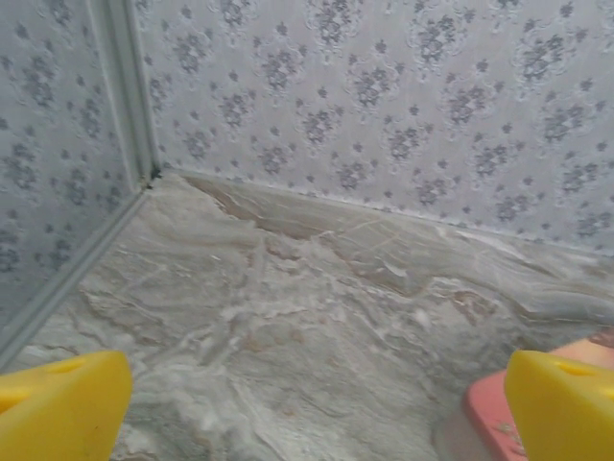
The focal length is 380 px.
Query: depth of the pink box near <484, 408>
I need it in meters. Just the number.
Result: 0.256
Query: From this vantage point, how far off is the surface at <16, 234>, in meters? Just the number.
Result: 0.386
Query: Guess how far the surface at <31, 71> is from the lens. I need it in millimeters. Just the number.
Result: 365
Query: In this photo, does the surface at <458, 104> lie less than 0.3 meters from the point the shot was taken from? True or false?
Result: false
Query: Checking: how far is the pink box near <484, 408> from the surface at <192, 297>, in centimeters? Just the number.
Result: 28.7
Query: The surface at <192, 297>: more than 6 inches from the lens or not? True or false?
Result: true
